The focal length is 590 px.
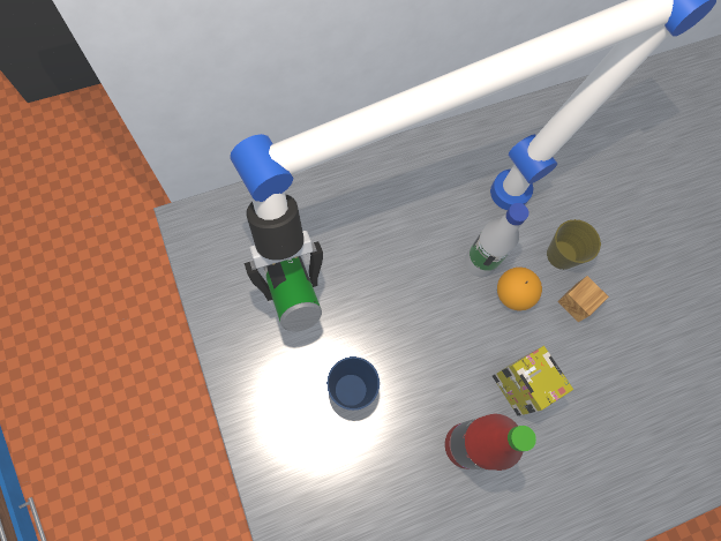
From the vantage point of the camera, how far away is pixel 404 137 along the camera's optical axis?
1.18 m

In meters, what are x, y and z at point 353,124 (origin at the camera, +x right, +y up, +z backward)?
(-0.008, 0.180, -0.722)

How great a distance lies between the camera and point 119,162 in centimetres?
208.1

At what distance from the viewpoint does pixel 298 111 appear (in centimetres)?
136.5

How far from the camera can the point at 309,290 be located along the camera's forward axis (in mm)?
907

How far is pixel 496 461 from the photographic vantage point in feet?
2.59

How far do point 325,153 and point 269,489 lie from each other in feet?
1.83

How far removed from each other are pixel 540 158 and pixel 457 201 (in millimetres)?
200

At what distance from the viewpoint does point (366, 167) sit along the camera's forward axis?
1149mm

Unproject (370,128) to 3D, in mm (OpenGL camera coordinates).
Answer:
(13, 175, -723)

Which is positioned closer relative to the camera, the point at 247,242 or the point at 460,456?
the point at 460,456

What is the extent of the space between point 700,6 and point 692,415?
68.6 cm

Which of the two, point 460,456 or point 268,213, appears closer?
point 268,213

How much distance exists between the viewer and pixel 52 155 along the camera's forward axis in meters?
2.07

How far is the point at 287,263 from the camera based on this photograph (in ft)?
3.06

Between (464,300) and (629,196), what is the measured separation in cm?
40.6

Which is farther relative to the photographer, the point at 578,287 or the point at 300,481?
the point at 578,287

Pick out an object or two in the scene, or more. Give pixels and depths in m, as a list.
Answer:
- bottle (496, 241): 0.947 m
- cup (573, 245): 1.111 m
- block (583, 299): 1.034 m
- can (293, 294): 0.889 m
